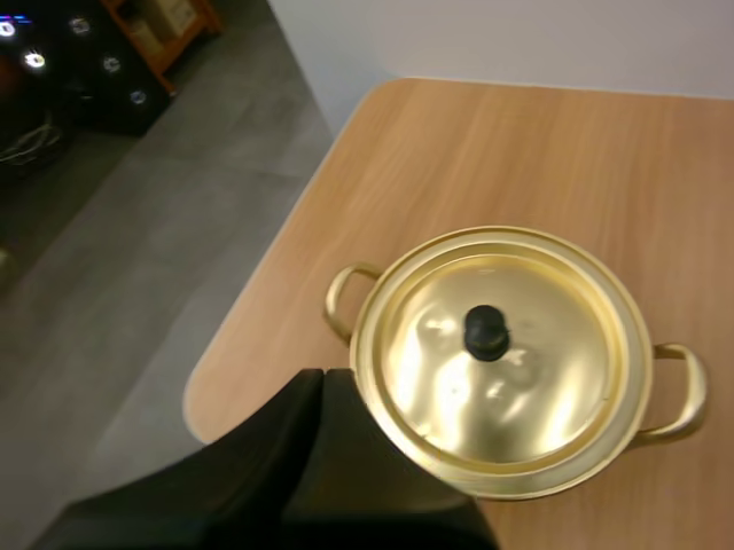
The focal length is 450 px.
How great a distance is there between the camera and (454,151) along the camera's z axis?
1.482ft

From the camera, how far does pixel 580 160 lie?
407 millimetres

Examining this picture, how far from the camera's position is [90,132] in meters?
2.17

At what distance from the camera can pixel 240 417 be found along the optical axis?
0.36 m

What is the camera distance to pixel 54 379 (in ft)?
4.64

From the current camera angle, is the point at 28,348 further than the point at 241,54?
No

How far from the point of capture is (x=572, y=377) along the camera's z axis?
243 millimetres

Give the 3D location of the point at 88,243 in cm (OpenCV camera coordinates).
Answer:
(-111.7, -11.9, 172.6)

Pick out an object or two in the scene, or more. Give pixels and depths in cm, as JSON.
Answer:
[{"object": "pot", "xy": [621, 386], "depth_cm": 23.4}, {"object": "lid", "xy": [539, 355], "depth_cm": 25.1}]

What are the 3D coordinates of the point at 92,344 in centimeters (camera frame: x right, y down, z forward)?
(-92.9, 23.1, 145.2)

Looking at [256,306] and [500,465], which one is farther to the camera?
[256,306]

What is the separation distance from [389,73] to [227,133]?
4.924ft

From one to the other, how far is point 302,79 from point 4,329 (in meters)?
1.51

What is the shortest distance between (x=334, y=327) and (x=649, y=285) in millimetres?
237

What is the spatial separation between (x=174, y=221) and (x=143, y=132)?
66.9cm

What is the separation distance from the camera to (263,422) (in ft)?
0.29

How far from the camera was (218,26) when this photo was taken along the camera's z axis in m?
2.29

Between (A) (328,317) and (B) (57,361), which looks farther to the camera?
(B) (57,361)
